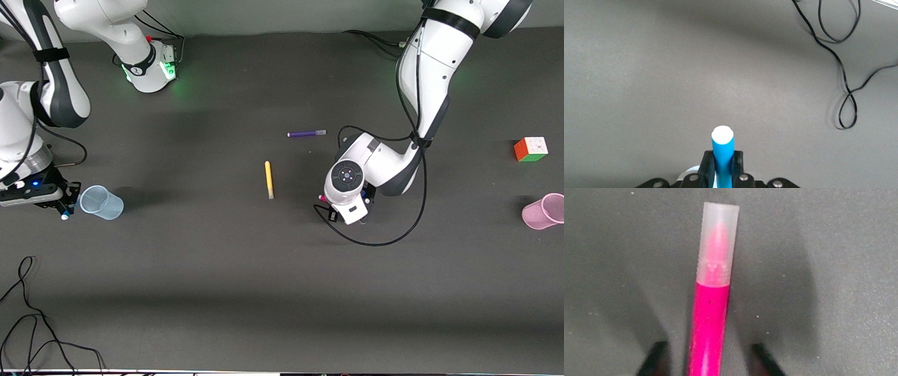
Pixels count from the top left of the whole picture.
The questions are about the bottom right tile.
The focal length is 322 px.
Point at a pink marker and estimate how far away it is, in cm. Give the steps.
Pixel: (706, 355)
Opposite edges: (691, 324), (725, 327)
Size in pixels = √((725 − 691)² + (327 − 324)²) = 34 px
Physical size ≈ 1.6 cm
Depth = focal length × physical size ÷ size in pixels = 322 × 1.6 ÷ 34 = 15.2 cm
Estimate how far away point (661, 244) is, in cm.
15.0
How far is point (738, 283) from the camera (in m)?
0.148
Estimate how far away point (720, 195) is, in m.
0.143
